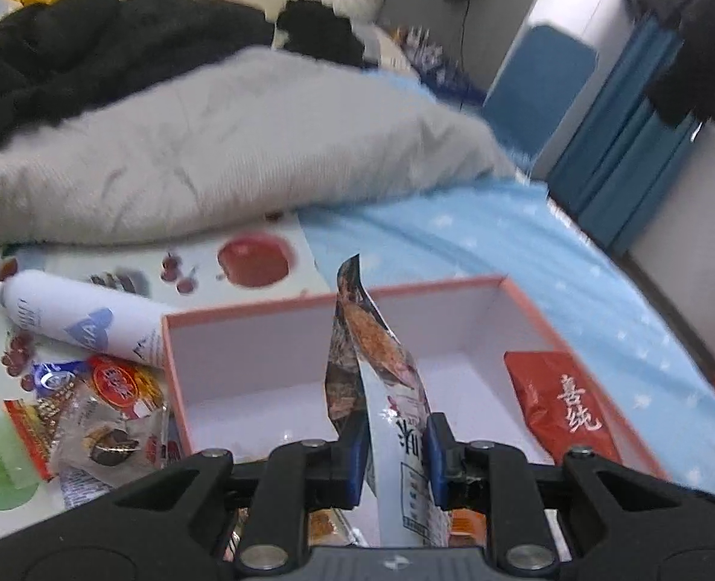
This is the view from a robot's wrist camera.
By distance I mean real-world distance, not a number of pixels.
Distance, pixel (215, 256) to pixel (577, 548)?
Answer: 50.5 centimetres
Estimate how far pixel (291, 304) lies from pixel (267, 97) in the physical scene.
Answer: 45.7 centimetres
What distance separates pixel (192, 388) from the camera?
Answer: 36.2 centimetres
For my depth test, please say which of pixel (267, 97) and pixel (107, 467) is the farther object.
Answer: pixel (267, 97)
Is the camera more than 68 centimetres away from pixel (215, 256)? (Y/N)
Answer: N
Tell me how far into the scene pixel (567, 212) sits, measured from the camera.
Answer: 234.7 centimetres
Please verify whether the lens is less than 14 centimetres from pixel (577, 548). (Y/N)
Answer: Y
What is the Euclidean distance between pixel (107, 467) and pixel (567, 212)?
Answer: 255.2 centimetres
